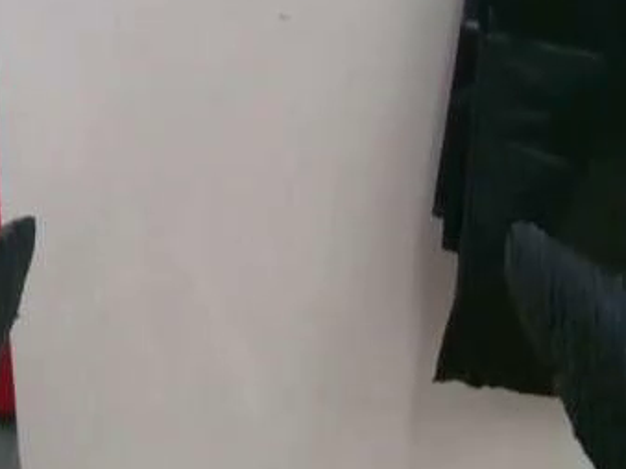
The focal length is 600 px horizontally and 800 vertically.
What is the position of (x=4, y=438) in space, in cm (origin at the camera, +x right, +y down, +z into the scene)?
(-44.2, 22.1, 79.6)

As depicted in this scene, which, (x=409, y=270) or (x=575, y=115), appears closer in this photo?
(x=575, y=115)

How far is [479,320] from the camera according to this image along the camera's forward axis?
1.879 feet

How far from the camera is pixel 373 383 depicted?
659 mm

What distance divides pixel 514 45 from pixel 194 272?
0.329m

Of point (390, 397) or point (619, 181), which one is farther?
point (390, 397)

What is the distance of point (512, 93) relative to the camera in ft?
1.687

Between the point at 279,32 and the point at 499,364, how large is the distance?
0.310 metres

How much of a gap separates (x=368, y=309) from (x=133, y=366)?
10.08 inches

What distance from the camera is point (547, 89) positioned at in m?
0.513

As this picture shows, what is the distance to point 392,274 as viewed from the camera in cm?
61.9

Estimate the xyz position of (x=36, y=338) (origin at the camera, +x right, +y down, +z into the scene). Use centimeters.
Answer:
(-30.2, 8.6, 61.3)

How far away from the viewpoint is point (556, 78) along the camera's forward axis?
511 millimetres

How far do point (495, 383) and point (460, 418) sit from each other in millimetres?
90

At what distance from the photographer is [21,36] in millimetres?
516

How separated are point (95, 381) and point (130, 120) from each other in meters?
0.231

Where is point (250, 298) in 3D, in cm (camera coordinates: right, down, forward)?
(-6.7, 4.9, 61.6)

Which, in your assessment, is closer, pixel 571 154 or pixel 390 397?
pixel 571 154

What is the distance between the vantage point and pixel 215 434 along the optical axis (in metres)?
0.667

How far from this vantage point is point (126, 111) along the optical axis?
547mm

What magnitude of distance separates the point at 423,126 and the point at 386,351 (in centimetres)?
18.4
